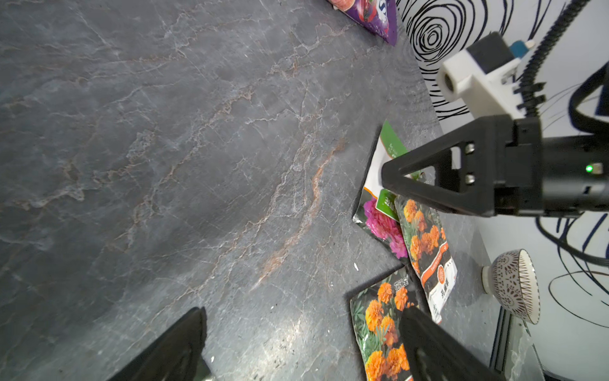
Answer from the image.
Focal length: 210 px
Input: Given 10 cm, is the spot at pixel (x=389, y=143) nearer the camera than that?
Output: No.
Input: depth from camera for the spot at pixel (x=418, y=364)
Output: 8.1 cm.
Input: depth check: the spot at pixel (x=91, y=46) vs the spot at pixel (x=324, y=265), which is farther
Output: The spot at pixel (x=324, y=265).
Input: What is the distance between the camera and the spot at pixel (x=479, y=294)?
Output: 38.8 cm.
